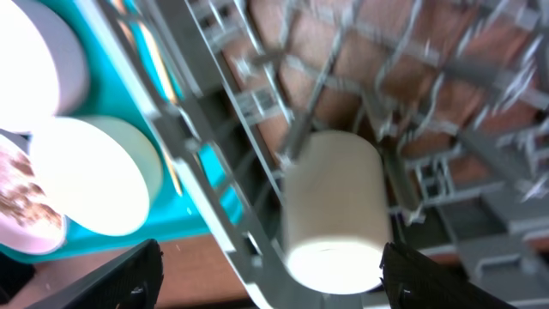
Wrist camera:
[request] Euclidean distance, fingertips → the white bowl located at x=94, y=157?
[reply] About 21.2 cm
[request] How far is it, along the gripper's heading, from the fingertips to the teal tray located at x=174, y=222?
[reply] About 18.0 cm
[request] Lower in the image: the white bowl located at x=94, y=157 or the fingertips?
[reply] The fingertips
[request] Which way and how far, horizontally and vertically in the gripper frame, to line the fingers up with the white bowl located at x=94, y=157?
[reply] Left: 15.4 cm, down: 3.1 cm
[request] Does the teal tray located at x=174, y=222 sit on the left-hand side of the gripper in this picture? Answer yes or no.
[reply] Yes
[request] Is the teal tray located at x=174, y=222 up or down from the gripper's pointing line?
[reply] Down
